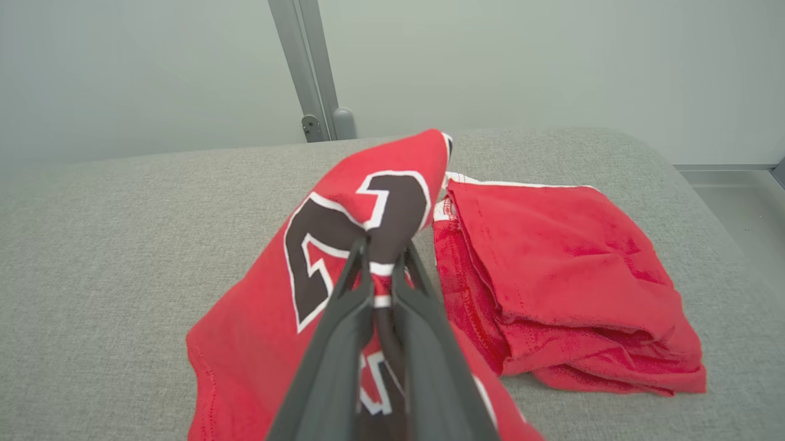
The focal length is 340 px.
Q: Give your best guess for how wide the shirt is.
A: 15.0 centimeters
